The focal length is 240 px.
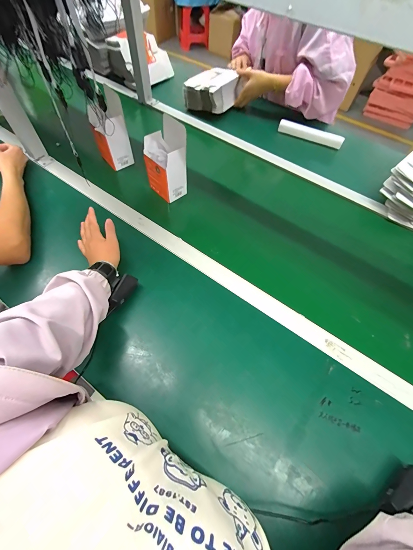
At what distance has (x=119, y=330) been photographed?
47.1 cm

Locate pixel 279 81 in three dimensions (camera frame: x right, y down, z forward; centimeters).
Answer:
(24.1, -63.4, 80.1)

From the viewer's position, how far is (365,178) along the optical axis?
92.7cm

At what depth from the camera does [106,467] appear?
0.618 feet

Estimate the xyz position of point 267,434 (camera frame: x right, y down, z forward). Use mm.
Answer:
(99, 258, 393)

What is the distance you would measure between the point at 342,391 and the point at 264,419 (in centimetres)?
15.0

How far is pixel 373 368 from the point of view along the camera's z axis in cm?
46.2

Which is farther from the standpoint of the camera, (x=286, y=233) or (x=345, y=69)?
(x=345, y=69)

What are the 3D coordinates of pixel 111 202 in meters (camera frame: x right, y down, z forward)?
(-0.248, -0.189, 0.636)

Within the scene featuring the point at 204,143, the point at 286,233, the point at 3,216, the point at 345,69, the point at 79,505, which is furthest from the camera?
the point at 204,143

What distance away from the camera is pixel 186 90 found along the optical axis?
2.713ft

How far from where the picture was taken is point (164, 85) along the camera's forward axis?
38.56 inches

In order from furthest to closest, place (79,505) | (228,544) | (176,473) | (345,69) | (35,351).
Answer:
(345,69), (35,351), (176,473), (228,544), (79,505)

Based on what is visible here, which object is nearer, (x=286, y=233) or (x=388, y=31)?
(x=388, y=31)

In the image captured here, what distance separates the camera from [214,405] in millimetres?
415

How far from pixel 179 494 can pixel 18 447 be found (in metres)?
0.133

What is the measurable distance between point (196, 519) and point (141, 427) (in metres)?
0.090

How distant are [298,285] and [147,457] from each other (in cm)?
53.5

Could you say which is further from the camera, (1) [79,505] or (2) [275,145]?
(2) [275,145]

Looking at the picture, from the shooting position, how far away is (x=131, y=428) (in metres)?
0.240

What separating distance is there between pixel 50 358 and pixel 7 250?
0.326 meters

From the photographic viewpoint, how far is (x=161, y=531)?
17.3 centimetres

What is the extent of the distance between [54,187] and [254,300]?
2.020 ft
